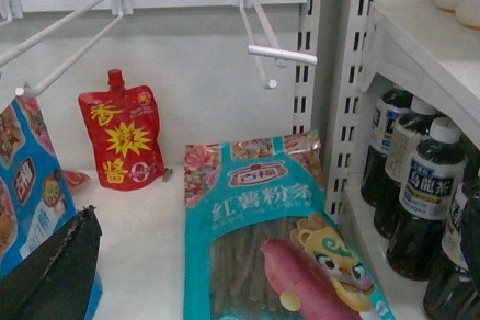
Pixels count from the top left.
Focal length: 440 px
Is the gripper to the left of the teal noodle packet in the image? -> yes
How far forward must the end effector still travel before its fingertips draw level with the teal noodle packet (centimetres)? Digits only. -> 23.8
